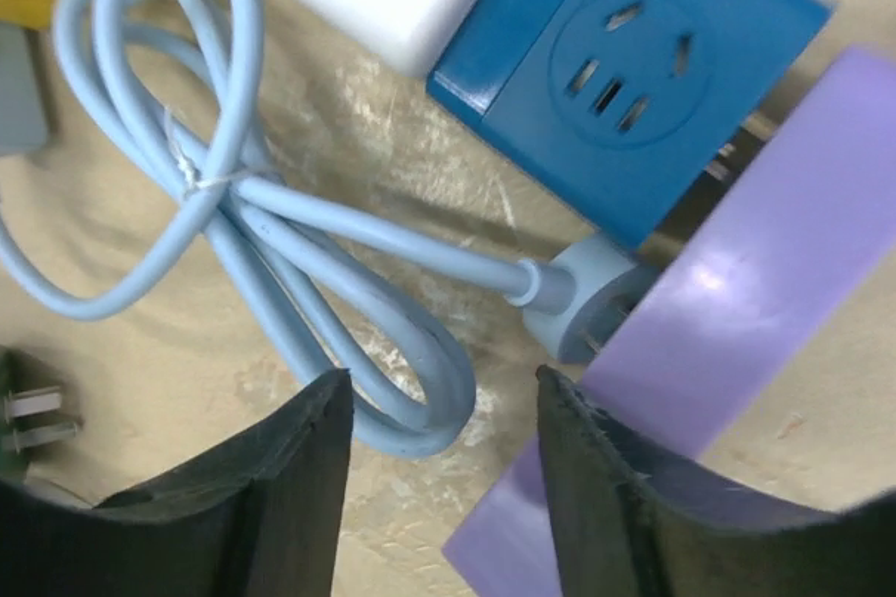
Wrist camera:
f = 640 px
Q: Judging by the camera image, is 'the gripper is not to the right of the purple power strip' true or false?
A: true
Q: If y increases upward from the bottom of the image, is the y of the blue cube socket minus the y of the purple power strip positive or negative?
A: positive
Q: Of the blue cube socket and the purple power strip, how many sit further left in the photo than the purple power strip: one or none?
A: one
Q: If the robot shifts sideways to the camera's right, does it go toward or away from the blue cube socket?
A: toward
